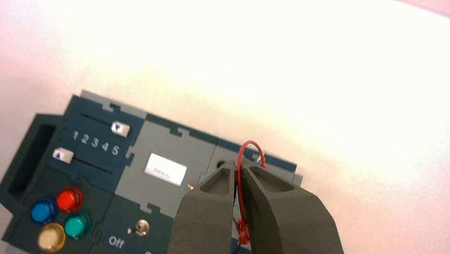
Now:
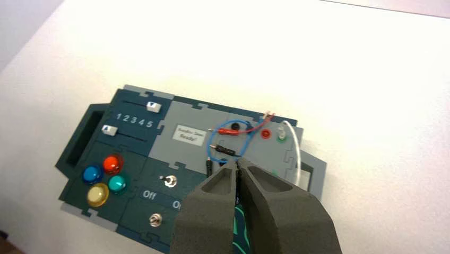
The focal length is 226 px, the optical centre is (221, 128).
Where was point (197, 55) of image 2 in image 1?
[179, 43]
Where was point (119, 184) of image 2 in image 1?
[78, 228]
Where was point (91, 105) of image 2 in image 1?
[37, 115]
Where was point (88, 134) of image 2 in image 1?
[36, 156]
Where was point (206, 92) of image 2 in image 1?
[189, 95]
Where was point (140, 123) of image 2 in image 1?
[104, 148]
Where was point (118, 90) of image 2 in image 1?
[74, 96]
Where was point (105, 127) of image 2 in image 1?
[57, 153]
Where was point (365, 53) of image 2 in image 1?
[381, 64]
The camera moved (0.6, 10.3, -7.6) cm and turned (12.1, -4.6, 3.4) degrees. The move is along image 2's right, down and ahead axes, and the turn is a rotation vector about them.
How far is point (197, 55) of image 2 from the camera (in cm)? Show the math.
Match in image 1: (179, 43)
Lens distortion: small
Without the rotation = (179, 43) rotated by (-12.1, 4.6, -3.4) degrees = (196, 97)
Parallax in y = 97 - 55 = 42 px
Pixels from centre = 97 - 128 = -31 px
Depth = (focal length * move down - pixels from centre * move ahead) / parallax = (226 * 10.3 - (-31) * (-7.6)) / 42 = (2327.8 - 235.6) / 42 = 2092.2 / 42 = 49.8 cm
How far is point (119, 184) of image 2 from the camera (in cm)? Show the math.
Match in image 1: (78, 228)
Lens distortion: small
Without the rotation = (78, 228) rotated by (-12.1, 4.6, -3.4) degrees = (94, 294)
Parallax in y = 294 - 184 = 110 px
Pixels from centre = 294 - 128 = 166 px
Depth = (focal length * move down - pixels from centre * move ahead) / parallax = (226 * 10.3 - 166 * (-7.6)) / 110 = (2327.8 - (-1261.6)) / 110 = 3589.4 / 110 = 32.6 cm
